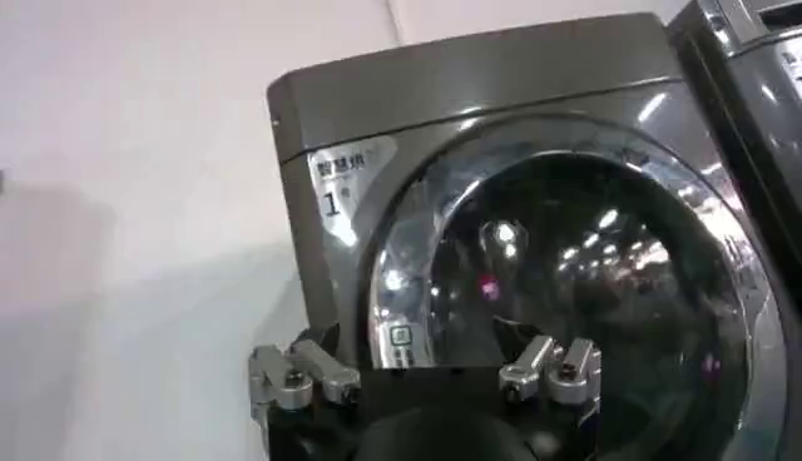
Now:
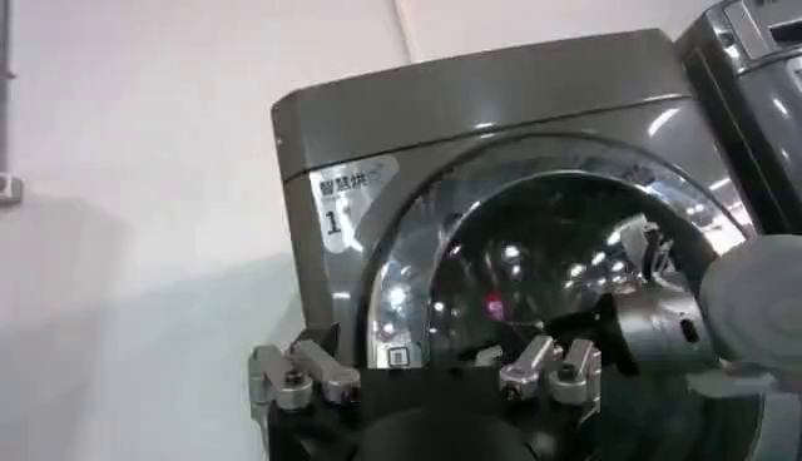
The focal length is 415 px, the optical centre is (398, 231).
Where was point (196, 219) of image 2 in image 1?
[186, 208]
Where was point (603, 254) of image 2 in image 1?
[595, 236]
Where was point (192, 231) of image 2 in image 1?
[182, 220]
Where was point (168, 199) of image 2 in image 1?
[157, 188]
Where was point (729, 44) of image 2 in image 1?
[720, 28]
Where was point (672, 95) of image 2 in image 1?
[663, 78]
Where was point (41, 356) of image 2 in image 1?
[30, 348]
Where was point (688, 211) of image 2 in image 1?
[681, 192]
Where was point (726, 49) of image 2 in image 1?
[716, 33]
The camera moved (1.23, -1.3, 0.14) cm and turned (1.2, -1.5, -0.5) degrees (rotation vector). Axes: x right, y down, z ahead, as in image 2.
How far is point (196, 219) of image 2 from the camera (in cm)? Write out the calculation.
Match in image 1: (186, 208)
Lens distortion: small
Corrected for the turn = (186, 208) rotated by (-1.2, 1.5, 0.5) degrees = (200, 215)
Shift in x = 200 − 196 = 4 px, too small to triangulate
Depth ≈ 133.7 cm
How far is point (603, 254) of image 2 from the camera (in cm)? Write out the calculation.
Match in image 1: (595, 236)
Lens distortion: small
Corrected for the turn = (595, 236) rotated by (-1.2, 1.5, 0.5) degrees = (609, 247)
Shift in y = 247 − 254 = -7 px, too small to triangulate
Depth ≈ 58.7 cm
